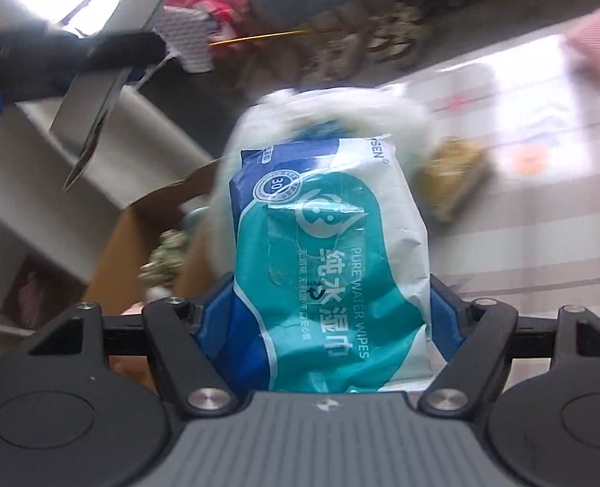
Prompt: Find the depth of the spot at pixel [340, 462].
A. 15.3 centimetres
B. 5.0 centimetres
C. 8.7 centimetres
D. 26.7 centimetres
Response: B

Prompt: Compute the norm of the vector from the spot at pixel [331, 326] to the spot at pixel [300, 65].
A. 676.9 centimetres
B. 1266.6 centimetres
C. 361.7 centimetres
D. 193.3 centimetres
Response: D

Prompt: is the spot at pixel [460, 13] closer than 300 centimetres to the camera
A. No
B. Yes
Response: B

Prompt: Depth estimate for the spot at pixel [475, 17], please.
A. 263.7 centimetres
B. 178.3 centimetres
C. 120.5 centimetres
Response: C

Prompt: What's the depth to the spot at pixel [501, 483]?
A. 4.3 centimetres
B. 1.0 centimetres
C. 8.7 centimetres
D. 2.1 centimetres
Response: A

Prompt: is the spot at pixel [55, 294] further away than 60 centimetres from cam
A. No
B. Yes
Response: B

